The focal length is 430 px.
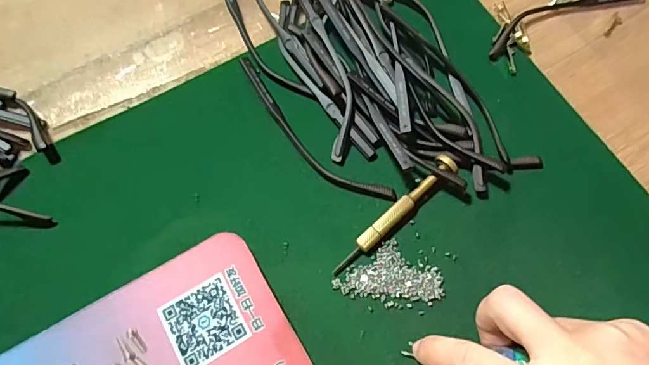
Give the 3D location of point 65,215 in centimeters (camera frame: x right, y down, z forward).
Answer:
(-15.2, 2.0, 25.5)

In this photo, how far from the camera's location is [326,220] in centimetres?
25.8

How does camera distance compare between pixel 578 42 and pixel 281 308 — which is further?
pixel 578 42

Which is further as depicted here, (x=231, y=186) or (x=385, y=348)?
(x=231, y=186)

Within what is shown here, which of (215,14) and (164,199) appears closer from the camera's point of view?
(164,199)

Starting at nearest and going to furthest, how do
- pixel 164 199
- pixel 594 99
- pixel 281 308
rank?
pixel 281 308
pixel 164 199
pixel 594 99

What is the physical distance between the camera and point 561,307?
0.239m

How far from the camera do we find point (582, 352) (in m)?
0.178

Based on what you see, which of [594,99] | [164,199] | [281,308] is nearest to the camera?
[281,308]

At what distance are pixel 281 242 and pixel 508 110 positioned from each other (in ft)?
0.557

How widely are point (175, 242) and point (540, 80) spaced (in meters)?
0.257

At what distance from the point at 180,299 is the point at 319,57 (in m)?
0.168

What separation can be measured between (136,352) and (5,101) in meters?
0.181

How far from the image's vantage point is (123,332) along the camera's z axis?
9.10 inches

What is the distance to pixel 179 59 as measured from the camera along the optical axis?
0.296 metres

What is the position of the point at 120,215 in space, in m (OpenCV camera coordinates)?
(-0.120, 0.019, 0.254)

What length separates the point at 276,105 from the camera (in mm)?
279

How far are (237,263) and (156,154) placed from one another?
0.089 meters

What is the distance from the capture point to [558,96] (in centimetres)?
28.8

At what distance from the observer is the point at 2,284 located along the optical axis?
0.792 feet

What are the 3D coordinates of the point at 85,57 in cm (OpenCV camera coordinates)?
(-16.3, -8.5, 29.4)

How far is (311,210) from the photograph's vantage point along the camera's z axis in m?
0.260

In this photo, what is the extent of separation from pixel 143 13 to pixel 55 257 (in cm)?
17.4
